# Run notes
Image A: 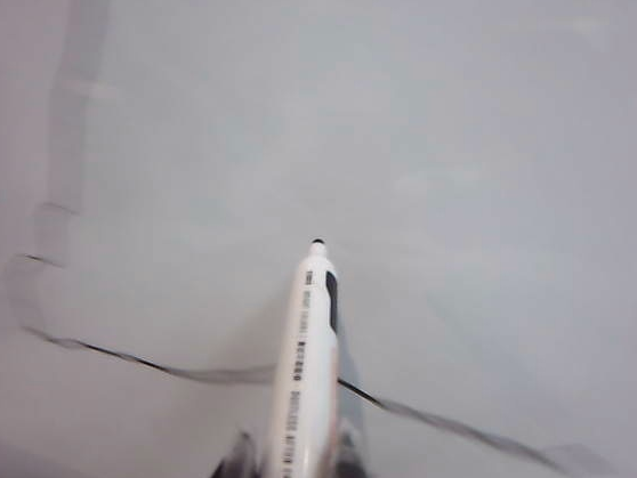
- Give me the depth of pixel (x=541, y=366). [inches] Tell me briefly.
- 8.2 inches from the camera.
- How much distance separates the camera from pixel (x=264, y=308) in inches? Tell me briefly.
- Roughly 10.1 inches from the viewpoint.
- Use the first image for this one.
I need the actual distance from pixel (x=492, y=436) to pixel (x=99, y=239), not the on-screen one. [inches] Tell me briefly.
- Just about 8.9 inches.
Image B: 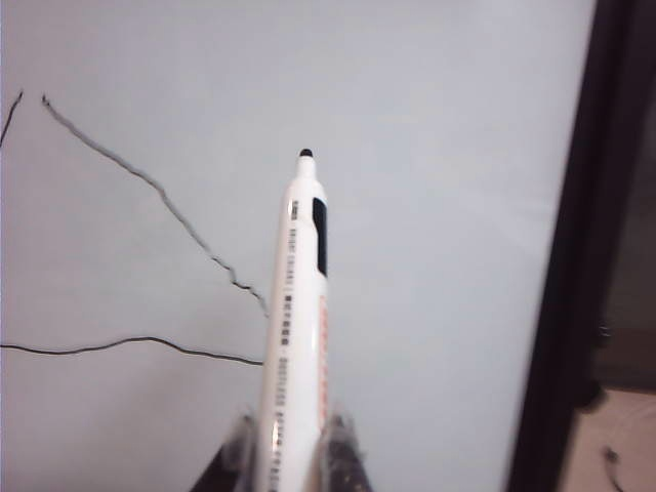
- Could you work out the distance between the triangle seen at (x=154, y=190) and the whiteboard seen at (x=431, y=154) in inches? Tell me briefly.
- Somewhere around 7.8 inches.
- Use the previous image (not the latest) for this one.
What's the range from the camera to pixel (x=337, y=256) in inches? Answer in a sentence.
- I'd estimate 9.1 inches.
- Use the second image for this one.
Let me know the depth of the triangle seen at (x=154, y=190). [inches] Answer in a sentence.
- I'd say 13.3 inches.
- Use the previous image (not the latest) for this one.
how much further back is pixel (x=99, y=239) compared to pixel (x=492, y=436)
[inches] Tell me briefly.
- Approximately 2.5 inches.
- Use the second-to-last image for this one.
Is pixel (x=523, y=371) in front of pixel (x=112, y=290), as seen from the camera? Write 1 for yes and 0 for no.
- 1
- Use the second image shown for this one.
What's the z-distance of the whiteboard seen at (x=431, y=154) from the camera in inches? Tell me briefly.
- Roughly 12.1 inches.
